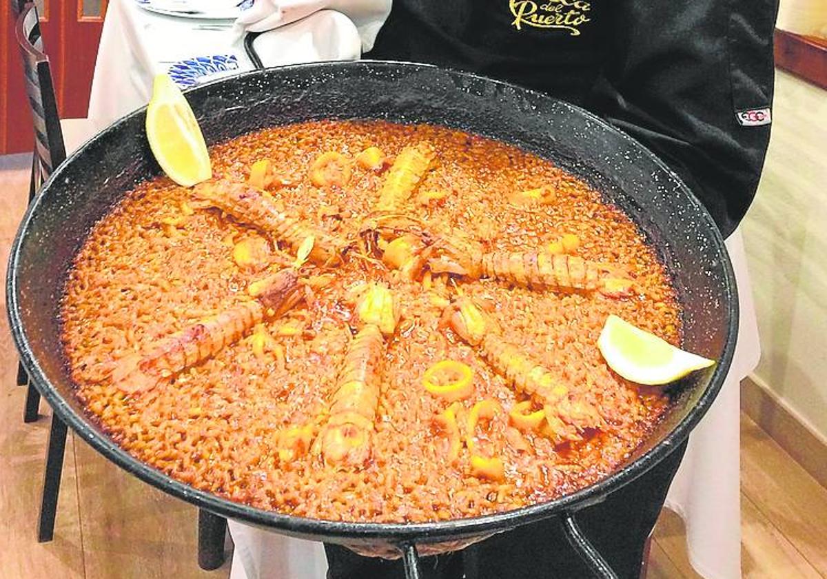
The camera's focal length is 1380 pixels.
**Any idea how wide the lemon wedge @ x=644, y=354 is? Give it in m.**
0.033

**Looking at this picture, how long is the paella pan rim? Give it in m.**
0.383

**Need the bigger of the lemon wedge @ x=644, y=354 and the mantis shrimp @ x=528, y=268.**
mantis shrimp

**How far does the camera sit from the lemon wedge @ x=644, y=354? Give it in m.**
0.911

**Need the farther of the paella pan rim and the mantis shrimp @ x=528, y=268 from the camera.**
mantis shrimp

